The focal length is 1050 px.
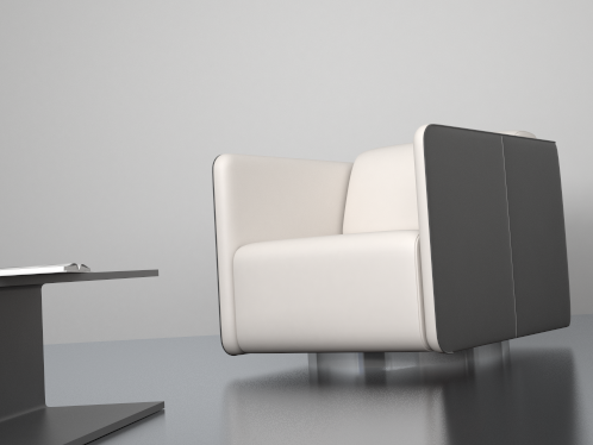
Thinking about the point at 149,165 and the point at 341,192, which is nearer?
the point at 341,192

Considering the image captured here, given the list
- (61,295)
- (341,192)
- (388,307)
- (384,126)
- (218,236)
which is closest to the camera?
(388,307)

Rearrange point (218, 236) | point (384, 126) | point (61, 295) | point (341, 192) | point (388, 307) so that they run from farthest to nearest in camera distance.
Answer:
point (61, 295)
point (384, 126)
point (341, 192)
point (218, 236)
point (388, 307)

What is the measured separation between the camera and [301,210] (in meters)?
3.45

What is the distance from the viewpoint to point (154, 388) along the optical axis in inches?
114

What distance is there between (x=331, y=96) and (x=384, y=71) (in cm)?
28

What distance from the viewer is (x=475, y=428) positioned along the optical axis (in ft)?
5.99

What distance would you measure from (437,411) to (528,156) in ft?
4.48

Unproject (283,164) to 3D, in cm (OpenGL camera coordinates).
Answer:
(-4, 19, -340)

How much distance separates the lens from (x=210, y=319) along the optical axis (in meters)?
5.14

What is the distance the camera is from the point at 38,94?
5387 millimetres

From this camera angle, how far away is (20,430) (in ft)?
7.00

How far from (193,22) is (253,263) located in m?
2.41

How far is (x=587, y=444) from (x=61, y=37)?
430 cm

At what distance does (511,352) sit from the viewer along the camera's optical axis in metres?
3.15

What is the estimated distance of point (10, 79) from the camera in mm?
5427

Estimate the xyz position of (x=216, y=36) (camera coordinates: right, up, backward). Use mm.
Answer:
(-395, 920, -5177)

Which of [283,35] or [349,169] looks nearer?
[349,169]

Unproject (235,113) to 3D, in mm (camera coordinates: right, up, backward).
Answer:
(-297, 534, -5144)

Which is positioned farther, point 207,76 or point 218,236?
point 207,76

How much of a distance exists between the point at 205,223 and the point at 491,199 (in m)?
2.38

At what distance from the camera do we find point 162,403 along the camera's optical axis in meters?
2.42

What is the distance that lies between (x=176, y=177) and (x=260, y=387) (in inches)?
102
